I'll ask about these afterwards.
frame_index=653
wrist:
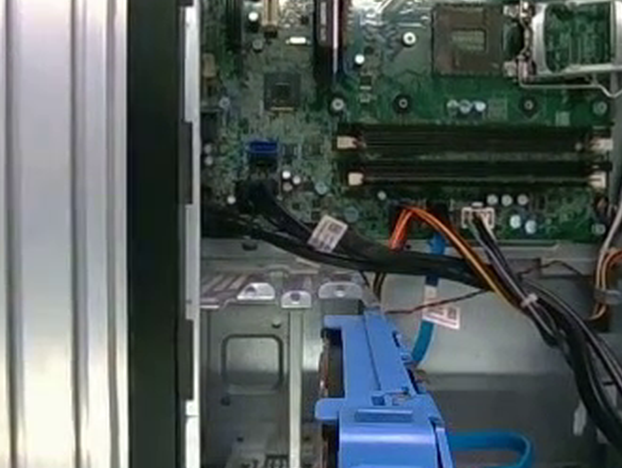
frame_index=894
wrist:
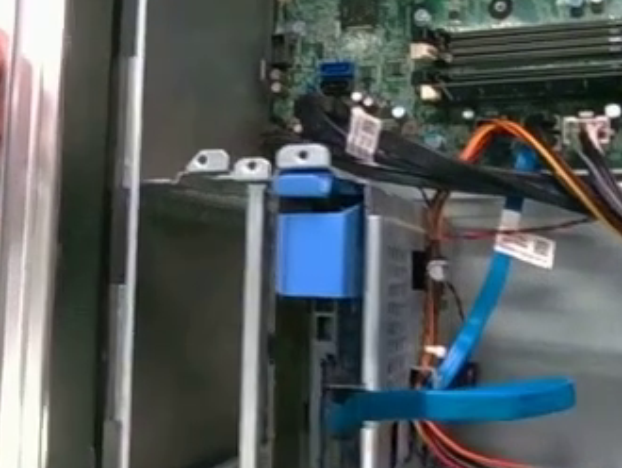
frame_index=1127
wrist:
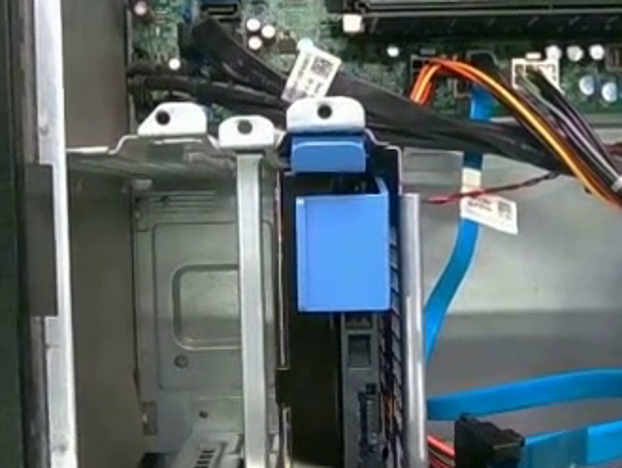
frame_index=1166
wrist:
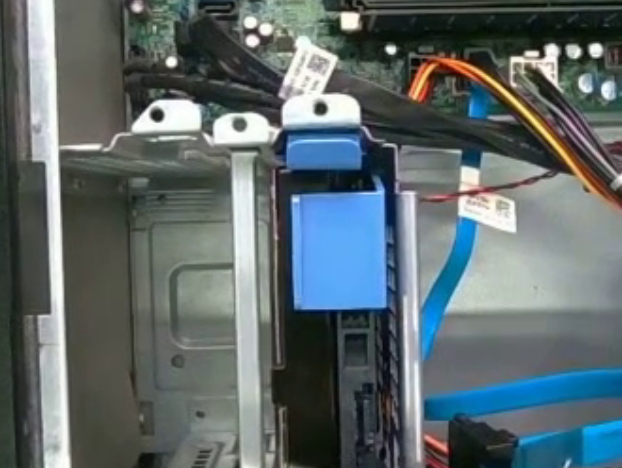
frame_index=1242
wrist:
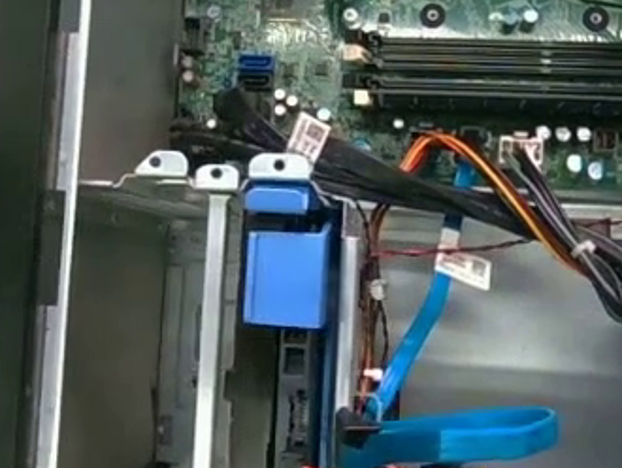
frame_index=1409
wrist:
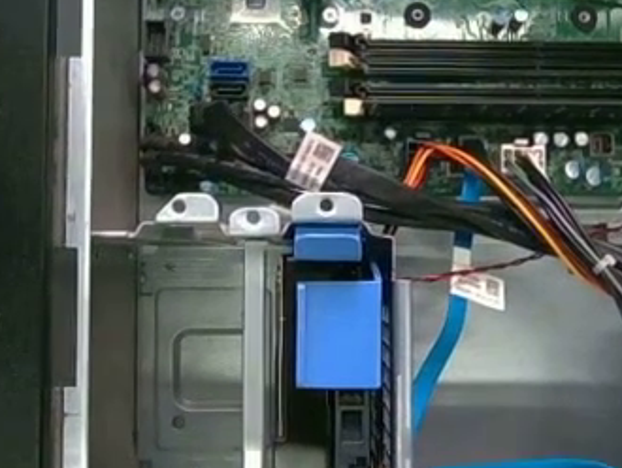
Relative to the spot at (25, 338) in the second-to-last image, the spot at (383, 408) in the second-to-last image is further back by 0.079 m.
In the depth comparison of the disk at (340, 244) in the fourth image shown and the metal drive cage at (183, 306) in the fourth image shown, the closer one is the disk.
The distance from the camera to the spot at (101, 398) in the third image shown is 0.258 m.
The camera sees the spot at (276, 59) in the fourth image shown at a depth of 0.309 m.
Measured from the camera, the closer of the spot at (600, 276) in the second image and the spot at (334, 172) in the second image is the spot at (334, 172) in the second image.
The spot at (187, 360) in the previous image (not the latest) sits 0.376 m from the camera.
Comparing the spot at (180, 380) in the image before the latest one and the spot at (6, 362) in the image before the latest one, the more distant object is the spot at (180, 380) in the image before the latest one.
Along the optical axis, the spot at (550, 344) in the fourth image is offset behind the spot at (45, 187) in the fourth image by 0.174 m.
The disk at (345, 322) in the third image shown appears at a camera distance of 0.178 m.
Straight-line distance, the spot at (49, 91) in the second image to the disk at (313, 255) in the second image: 0.320 m.
